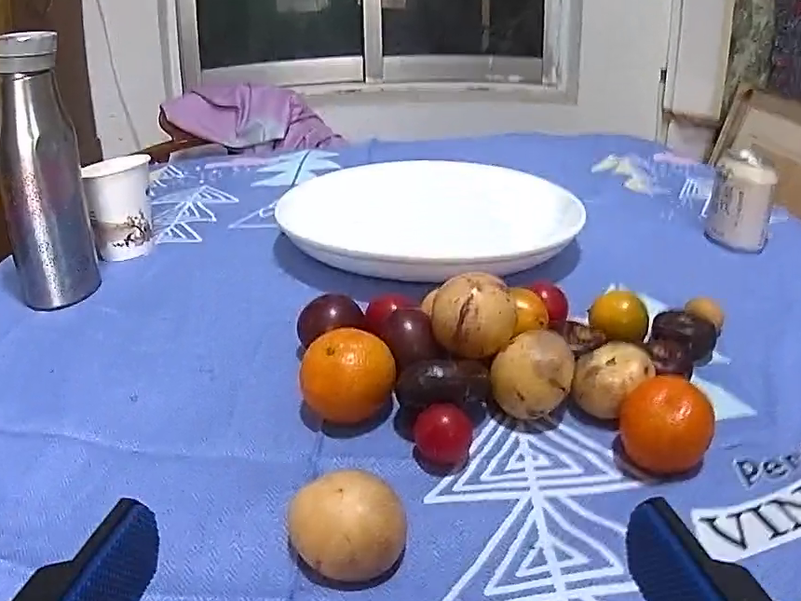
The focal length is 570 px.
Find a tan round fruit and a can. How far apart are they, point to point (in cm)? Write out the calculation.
Tan round fruit: at (345, 520), depth ≈ 20.1 cm
Can: at (738, 212), depth ≈ 46.3 cm
Offset in the image plane ≈ 39.5 cm
Depth offset = 46.3 - 20.1 = 26.2 cm
Straight-line distance = √(offset in the image plane² + depth offset²) = √(39.5² + 26.2²) = 47.4 cm
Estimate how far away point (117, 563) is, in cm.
9.0
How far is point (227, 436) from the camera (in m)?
0.280
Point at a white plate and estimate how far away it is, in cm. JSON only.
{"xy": [417, 221], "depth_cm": 50.8}
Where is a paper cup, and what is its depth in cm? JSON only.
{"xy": [117, 187], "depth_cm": 44.1}
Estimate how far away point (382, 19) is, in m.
1.479
